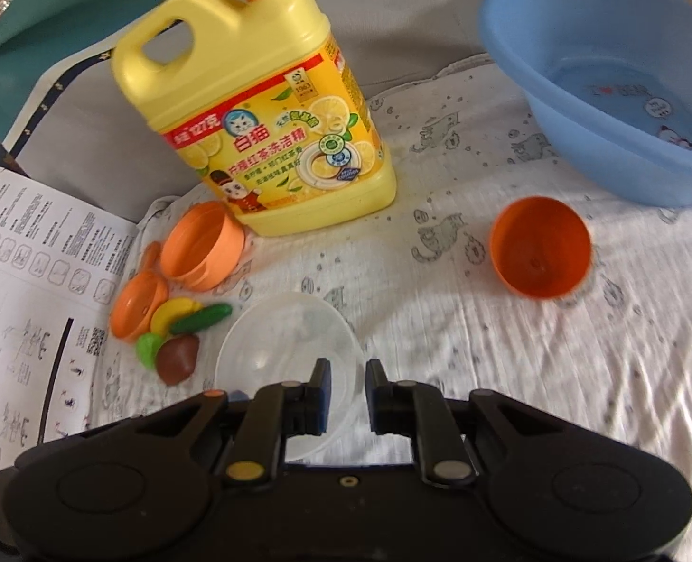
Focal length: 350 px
Camera distance of the spot at pixel (88, 317)?
(A) 433 millimetres (B) 302 millimetres
=> A
Of the two, the spot at pixel (257, 22) and the spot at pixel (174, 319), which is closest to the camera?
(A) the spot at pixel (257, 22) (B) the spot at pixel (174, 319)
=> A
Would you say the spot at pixel (53, 170) sits under 1000 millimetres away from the camera?
(A) Yes (B) No
=> A
closer one? the spot at pixel (387, 10) / the spot at pixel (211, 210)
(A) the spot at pixel (211, 210) (B) the spot at pixel (387, 10)
=> B
